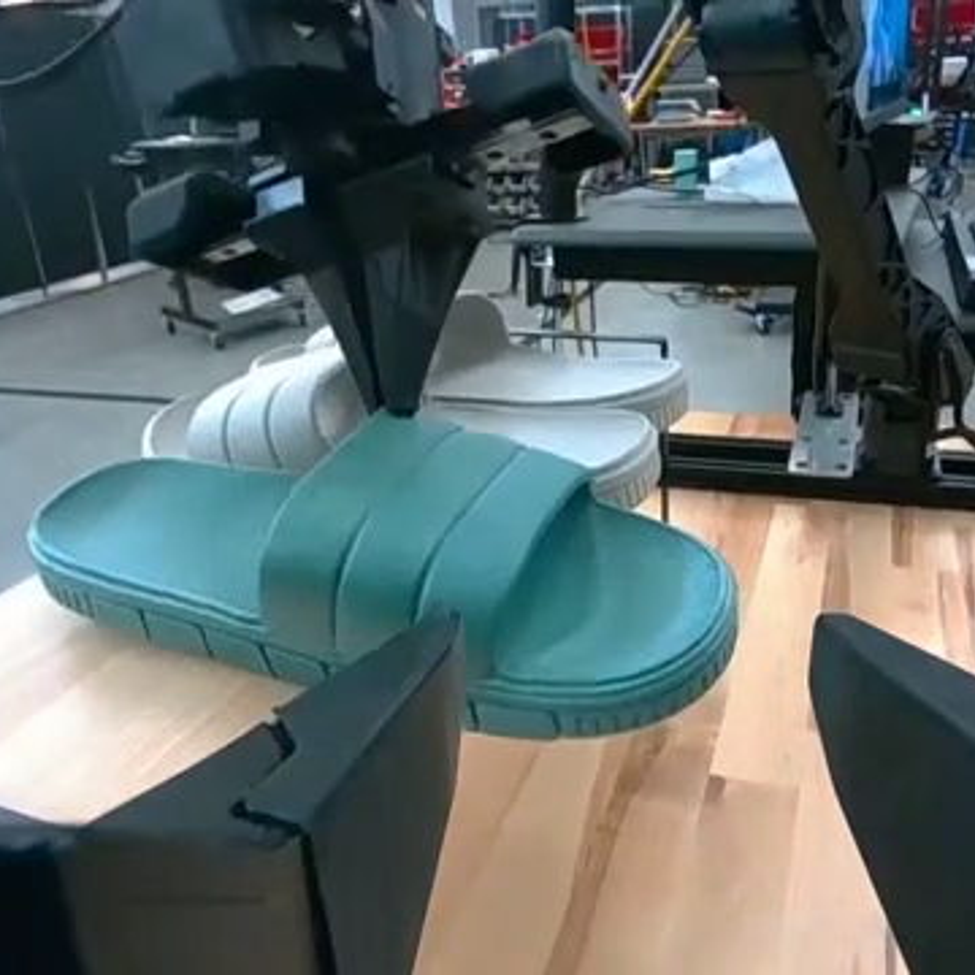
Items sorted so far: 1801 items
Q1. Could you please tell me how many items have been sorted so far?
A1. 1801 items

Q2. How far do the fingertips need to slide left or right to match up with the strap located at (410, 445)?
A2. In the left-right direction, the strap located at (410, 445) is displaced from the claw by 2.3in left.

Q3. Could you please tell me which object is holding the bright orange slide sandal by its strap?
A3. The sandal held by its strap is actually teal green, and a black robotic gripper is holding it.

Q4. Given the gripper's current pointing direction, how far ahead of the fingertips is the strap located at (410, 445)?
A4. For the fingertips to be even with the strap located at (410, 445), the arm must advance 7.1in.

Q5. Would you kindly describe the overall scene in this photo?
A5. A black robotic gripper pinches the strap of a teal slide sandal, with a pair of pale grey or white slides just behind it. Two dark gripper fingers reach in from the bottom of the view. The background looks like a workshop or lab, with black tables, equipment and a grey floor.

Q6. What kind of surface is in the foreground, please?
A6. A light wooden tabletop

